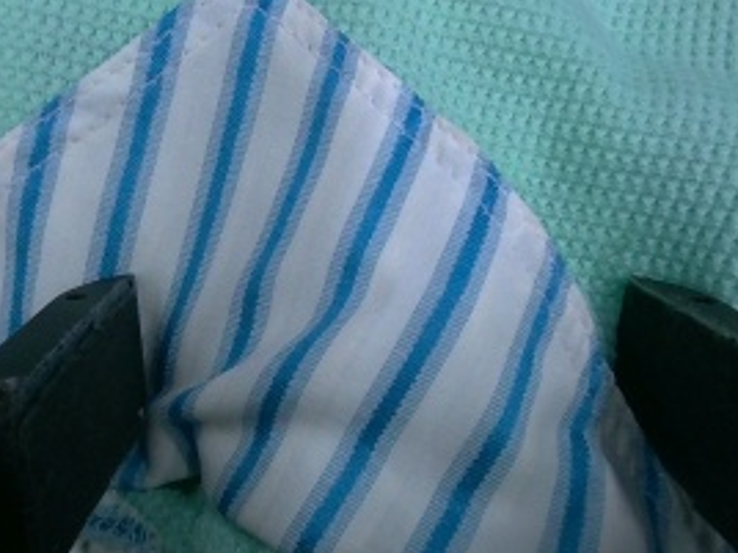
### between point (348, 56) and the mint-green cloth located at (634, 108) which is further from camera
mint-green cloth located at (634, 108)

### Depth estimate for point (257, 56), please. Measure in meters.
0.090

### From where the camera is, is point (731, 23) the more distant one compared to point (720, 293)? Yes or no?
Yes.

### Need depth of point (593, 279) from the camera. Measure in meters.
0.096

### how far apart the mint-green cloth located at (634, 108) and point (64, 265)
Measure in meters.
0.103

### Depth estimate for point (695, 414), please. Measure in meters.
0.084

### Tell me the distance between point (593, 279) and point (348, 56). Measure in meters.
0.051

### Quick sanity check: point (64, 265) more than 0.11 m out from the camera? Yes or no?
No.

